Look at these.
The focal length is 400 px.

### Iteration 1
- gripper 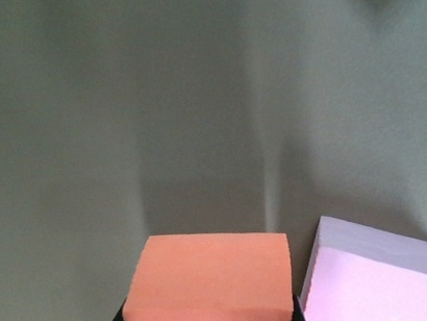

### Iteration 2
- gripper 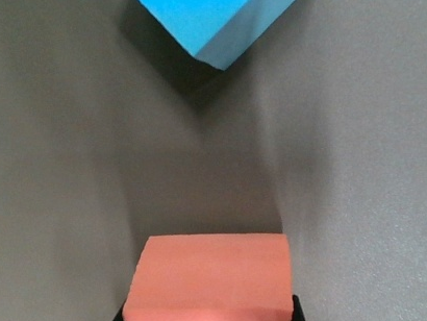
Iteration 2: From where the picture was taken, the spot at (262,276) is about 14.4 cm away.
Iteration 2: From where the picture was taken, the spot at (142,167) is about 19.6 cm away.
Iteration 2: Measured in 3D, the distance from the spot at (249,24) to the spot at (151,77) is 6.2 cm.
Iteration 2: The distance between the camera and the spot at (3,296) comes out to 22.1 cm.
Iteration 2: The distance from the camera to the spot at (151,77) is 19.0 cm.
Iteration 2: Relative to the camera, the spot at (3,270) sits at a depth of 21.9 cm.
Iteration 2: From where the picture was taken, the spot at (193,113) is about 18.8 cm away.
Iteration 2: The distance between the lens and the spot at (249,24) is 14.4 cm.
